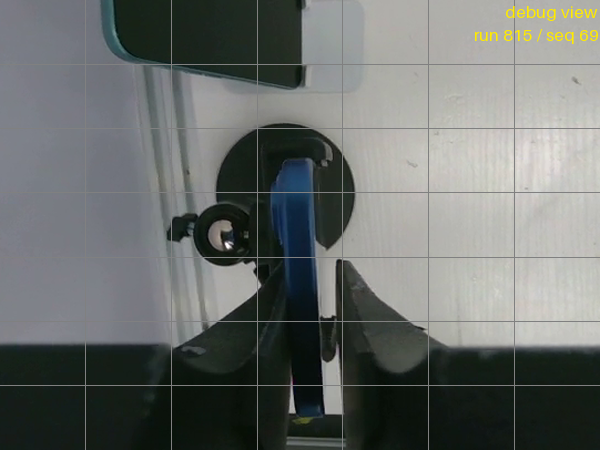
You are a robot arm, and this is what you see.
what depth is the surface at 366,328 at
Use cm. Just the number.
8.7
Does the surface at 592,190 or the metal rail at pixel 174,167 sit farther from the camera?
metal rail at pixel 174,167
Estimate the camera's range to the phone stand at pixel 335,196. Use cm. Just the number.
33.9
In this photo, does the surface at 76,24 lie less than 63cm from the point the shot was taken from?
Yep.
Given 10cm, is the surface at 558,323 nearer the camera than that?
Nope.
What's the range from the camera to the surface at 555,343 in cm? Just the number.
33.8
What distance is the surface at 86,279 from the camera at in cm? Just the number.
35.5
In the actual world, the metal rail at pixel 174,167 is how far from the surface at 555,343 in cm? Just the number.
34.5
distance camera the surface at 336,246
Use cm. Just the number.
35.7
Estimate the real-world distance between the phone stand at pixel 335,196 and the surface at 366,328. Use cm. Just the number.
25.6
